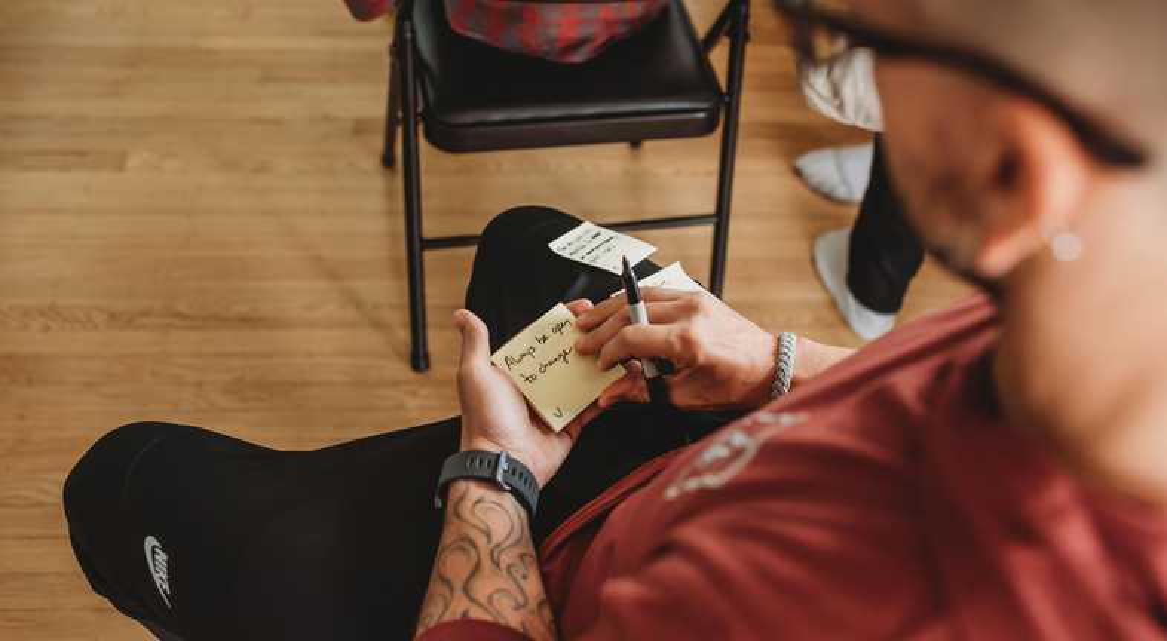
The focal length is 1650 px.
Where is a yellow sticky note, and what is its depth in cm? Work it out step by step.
Position in the image: (554, 368)
Opposite edges: (526, 328), (584, 408)
Size in the image = sqrt((584 - 526)**2 + (408 - 328)**2) = 99 px
Actual size ~ 8.2 cm
Depth = focal length * actual size / size in the image = 1650 * 8.2 / 99 = 136.7 cm
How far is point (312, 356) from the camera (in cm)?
196.7
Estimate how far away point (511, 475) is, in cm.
128.8
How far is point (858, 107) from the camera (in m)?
1.73
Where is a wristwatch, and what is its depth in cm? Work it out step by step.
Position in the image: (492, 474)
Opposite edges: (441, 468), (538, 484)
Size in the image = sqrt((538 - 441)**2 + (484 - 468)**2) = 98 px
Actual size ~ 7.6 cm
Depth = focal length * actual size / size in the image = 1650 * 7.6 / 98 = 128.0 cm
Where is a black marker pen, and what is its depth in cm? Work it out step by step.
Position in the image: (643, 319)
Opposite edges: (624, 257), (662, 401)
Size in the image = sqrt((662 - 624)**2 + (401 - 257)**2) = 149 px
Actual size ~ 12.4 cm
Depth = focal length * actual size / size in the image = 1650 * 12.4 / 149 = 137.3 cm
